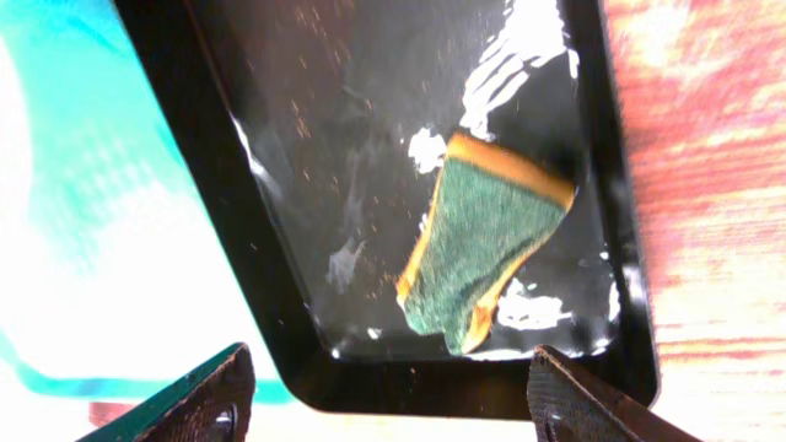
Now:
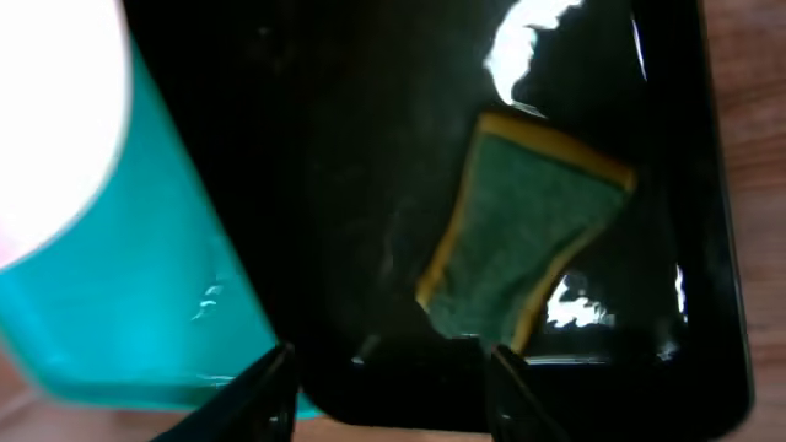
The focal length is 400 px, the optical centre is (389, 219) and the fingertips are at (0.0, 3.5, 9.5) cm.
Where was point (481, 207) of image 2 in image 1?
[446, 218]
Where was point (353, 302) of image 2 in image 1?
[332, 299]
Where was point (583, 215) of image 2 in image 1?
[530, 228]
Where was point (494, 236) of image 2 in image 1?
[457, 244]
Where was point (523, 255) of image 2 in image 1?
[481, 261]
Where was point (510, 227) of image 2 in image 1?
[470, 237]
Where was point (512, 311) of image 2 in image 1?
[470, 309]
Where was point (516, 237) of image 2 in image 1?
[475, 245]
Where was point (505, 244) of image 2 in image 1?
[466, 251]
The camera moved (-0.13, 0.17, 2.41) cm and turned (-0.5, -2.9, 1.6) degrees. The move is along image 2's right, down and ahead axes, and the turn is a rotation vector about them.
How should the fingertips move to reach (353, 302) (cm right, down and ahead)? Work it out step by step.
Same point in image 1: (332, 299)
Lens distortion: small
Corrected for the turn = (332, 299) rotated by (0.5, 2.9, -1.6) degrees = (355, 296)
Parallax in y = 296 − 302 = -6 px, too small to triangulate
Depth by eye ≈ 22.3 cm
Right of the camera = (x − centre x) × depth ÷ focal length = (353 − 389) × 22.3 ÷ 400 = -2.0 cm
Down from the camera = (y − centre y) × depth ÷ focal length = (302 − 219) × 22.3 ÷ 400 = 4.6 cm
Offset = (right, down, depth) − fingertips = (-2.0, 4.6, 22.3) − (0.0, 3.5, 9.5) = (-2.0, 1.1, 12.8) cm
Is that point where the fingertips would close? no
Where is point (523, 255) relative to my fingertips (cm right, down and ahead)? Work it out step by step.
Same point in image 1: (481, 261)
Lens distortion: small, but the parallax is too slight for a reliable depth
Depth by eye ≈ 15.1 cm
Right of the camera = (x − centre x) × depth ÷ focal length = (523 − 389) × 15.1 ÷ 400 = 5.1 cm
Down from the camera = (y − centre y) × depth ÷ focal length = (255 − 219) × 15.1 ÷ 400 = 1.4 cm
Offset = (right, down, depth) − fingertips = (5.1, 1.4, 15.1) − (0.0, 3.5, 9.5) = (5.1, -2.1, 5.6) cm
Is that point where the fingertips would close? no
